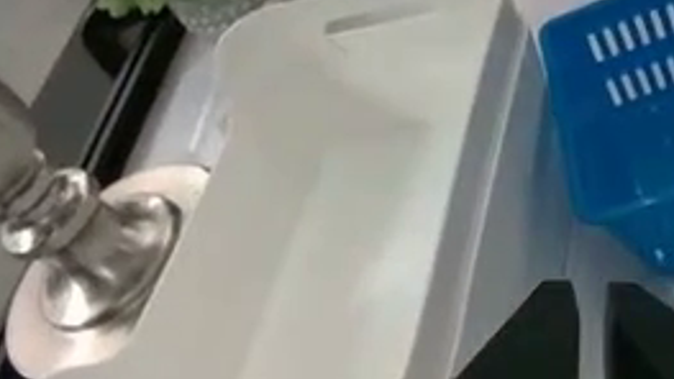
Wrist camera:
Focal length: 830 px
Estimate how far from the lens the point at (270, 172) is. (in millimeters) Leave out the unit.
381

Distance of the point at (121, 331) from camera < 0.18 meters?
No.

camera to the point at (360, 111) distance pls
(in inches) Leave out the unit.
15.2

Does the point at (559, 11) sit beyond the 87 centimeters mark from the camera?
No.

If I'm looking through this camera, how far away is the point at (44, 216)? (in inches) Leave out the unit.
15.4

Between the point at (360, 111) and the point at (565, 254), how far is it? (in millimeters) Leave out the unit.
116

